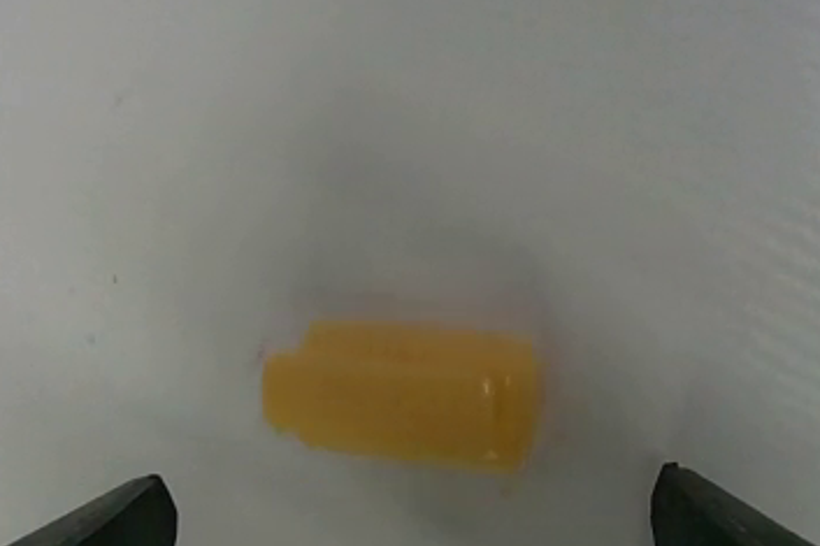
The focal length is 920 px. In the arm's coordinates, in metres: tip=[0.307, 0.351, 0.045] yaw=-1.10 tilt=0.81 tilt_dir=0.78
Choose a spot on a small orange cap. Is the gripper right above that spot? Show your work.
Small orange cap: at (403, 396)
Where the gripper would land: (445, 469)
Gap right in the picture: about -0.001 m
Gap up in the picture: about 0.015 m
Picture right, in the arm's axes = (cos(yaw), sin(yaw)) = (cos(-1.10), sin(-1.10)) = (0.454, -0.891)
Picture up, in the arm's axes = (-sin(yaw), cos(yaw)) = (0.891, 0.454)
Move = gap right * picture right + gap up * picture up = -0.001 * (0.454, -0.891) + 0.015 * (0.891, 0.454) = (0.013, 0.008) m
Goal = tip + move = (0.307, 0.351) + (0.013, 0.008) = (0.320, 0.359) m
Length of the move = sqrt(0.013^2 + 0.008^2) = 0.015 m
Lined up (within 0.02 m)? 0.015 < 0.02, so yes
